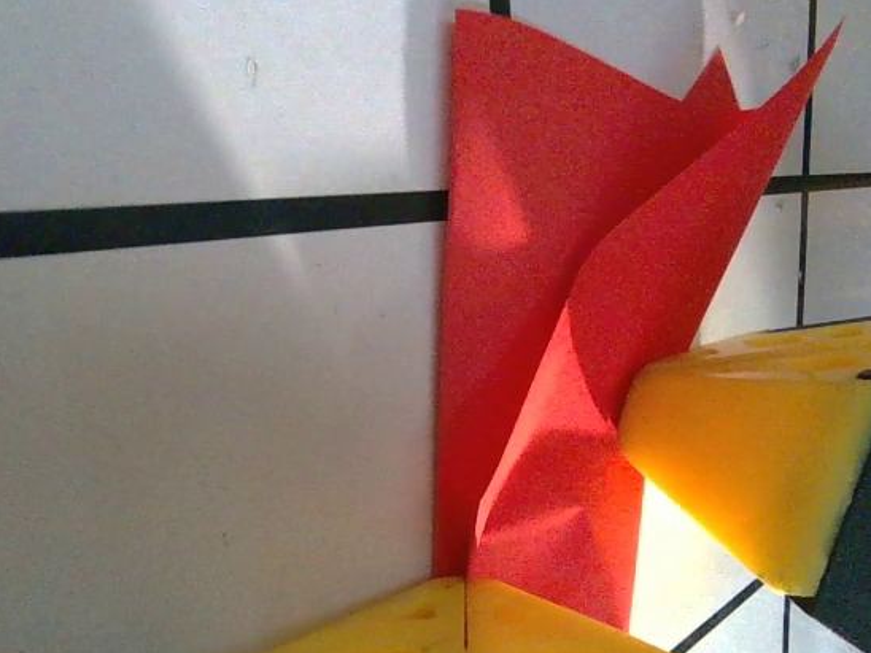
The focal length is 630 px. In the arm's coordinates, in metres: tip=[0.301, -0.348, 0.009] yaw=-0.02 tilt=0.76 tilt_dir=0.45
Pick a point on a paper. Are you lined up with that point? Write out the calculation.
Paper: at (604, 194)
Where the gripper would land if lowered vertically: (450, 606)
Gap right in the image ≈ 0.028 m
Gap up in the image ≈ 0.063 m
Image right, in the arm's axes = (cos(yaw), sin(yaw)) = (cos(-0.02), sin(-0.02)) = (1.000, -0.020)
Image up, in the arm's axes = (-sin(yaw), cos(yaw)) = (0.020, 1.000)
Move = gap right × image right + gap up × image up = 0.028 × (1.000, -0.020) + 0.063 × (0.020, 1.000) = (0.029, 0.062) m
Goal = tip + move = (0.301, -0.348) + (0.029, 0.062) = (0.330, -0.286) m
Length of the move = √(0.029² + 0.062²) = 0.068 m
Lined up (within 0.02 m)? 0.068 ≥ 0.02, so no
